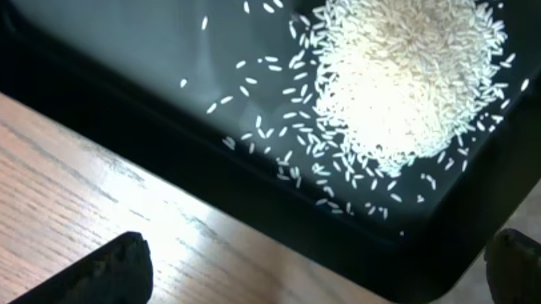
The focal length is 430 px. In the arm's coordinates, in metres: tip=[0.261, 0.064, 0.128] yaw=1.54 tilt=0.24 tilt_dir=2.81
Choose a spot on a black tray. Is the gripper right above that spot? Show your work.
Black tray: pixel (44, 15)
Going straight down, the gripper lands at: (295, 108)
Offset right in the picture ≈ -0.121 m
Offset up in the picture ≈ 0.046 m
Picture right, in the arm's axes = (cos(yaw), sin(yaw)) = (cos(1.54), sin(1.54)) = (0.031, 1.000)
Picture up, in the arm's axes = (-sin(yaw), cos(yaw)) = (-1.000, 0.031)
Move = offset right * picture right + offset up * picture up = -0.121 * (0.031, 1.000) + 0.046 * (-1.000, 0.031) = (-0.050, -0.120) m
New position = tip + move = (0.261, 0.064) + (-0.050, -0.120) = (0.211, -0.056) m
Length of the move = sqrt((-0.050)^2 + (-0.120)^2) = 0.130 m
Lined up (within 0.02 m)? 0.130 >= 0.02, so no
